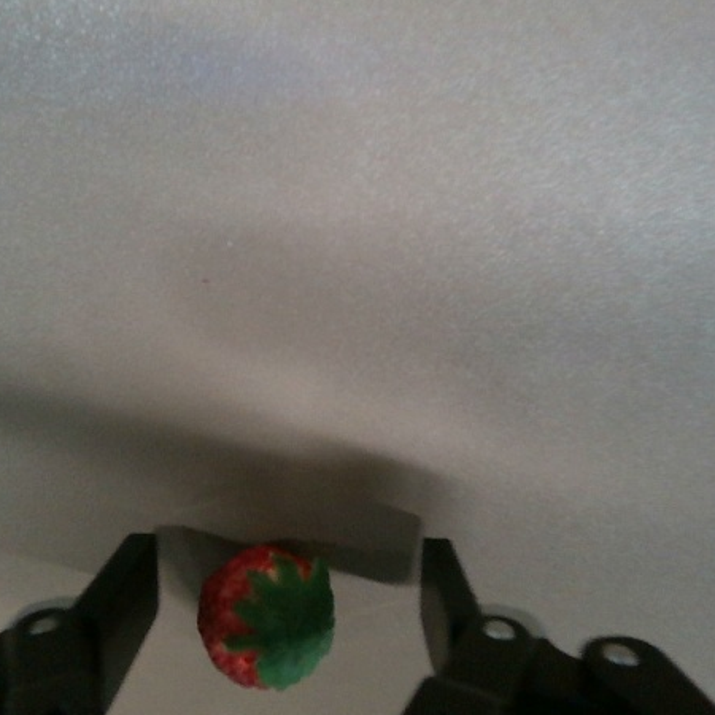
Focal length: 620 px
Input: The strawberry near (267, 614) — how wide is it in reality? Tell me briefly.
Output: The strawberry near (267, 614) is roughly 0.033 m across.
Input: From this vantage point, how far off is the strawberry near (267, 614)? Tell me briefly.
Output: The strawberry near (267, 614) sits 0.141 m from the camera.
